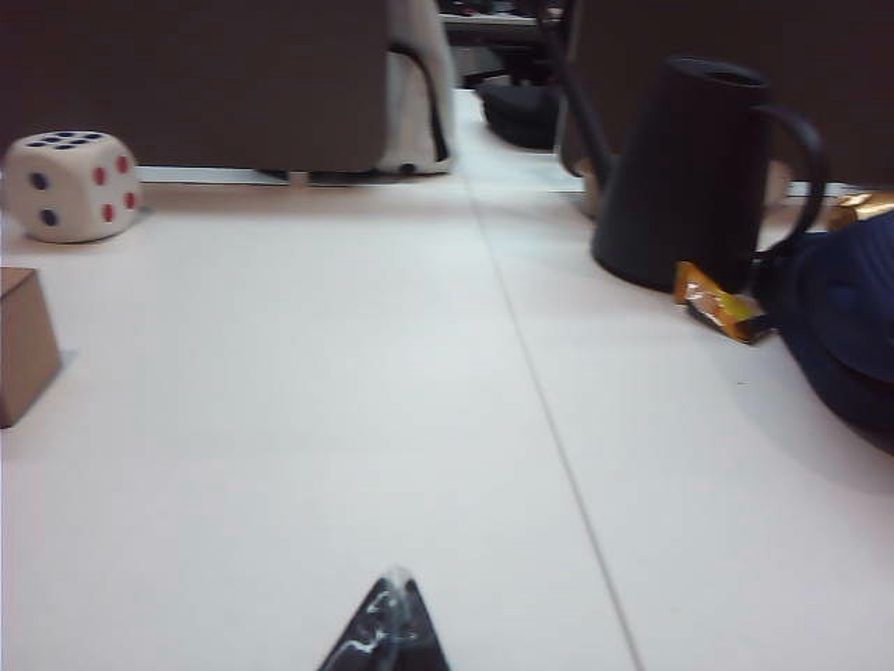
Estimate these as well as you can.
Question: How far is the rectangular box @ (30, 350) laterally from where the fingertips are? Answer in a sentence.
Answer: I need to move sideways to line up with the rectangular box @ (30, 350), and the move is 9.3in left.

